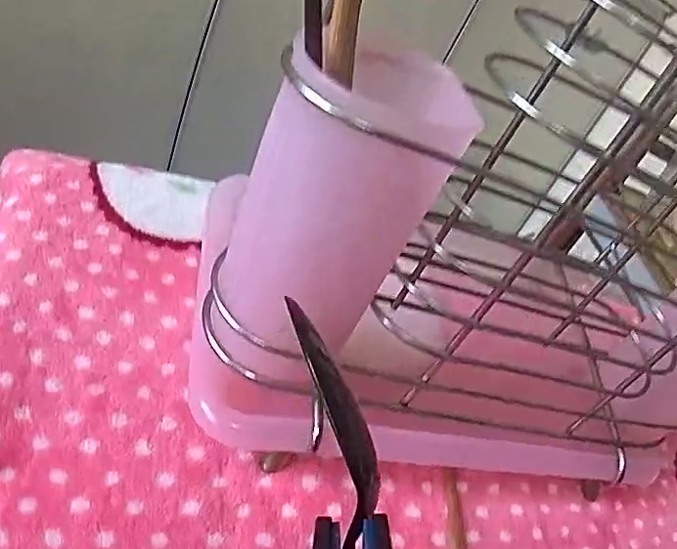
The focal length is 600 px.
Please report the distance between the lens and point column 311, row 17. No need to be exact. Answer in a sentence.
Point column 311, row 17 lies at roughly 7 inches from the camera.
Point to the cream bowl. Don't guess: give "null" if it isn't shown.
null
What's the length of the vector from the black spoon near column 334, row 392 to point column 437, row 447? No need to be exact. Answer in a sentence. Don't guess: give "null" if it isn't shown.
Measured point to point, the black spoon near column 334, row 392 and point column 437, row 447 are 5 inches apart.
Taking point column 334, row 470 as the closer one, how much farther is point column 131, row 15? No need to be exact. Answer in a sentence.
The range offset of point column 131, row 15 beyond point column 334, row 470 is 22 inches.
Point to the pink dotted towel, then give the depth in inches. Don't guess: give "null" if it isn't shown.
column 64, row 485, 8 inches
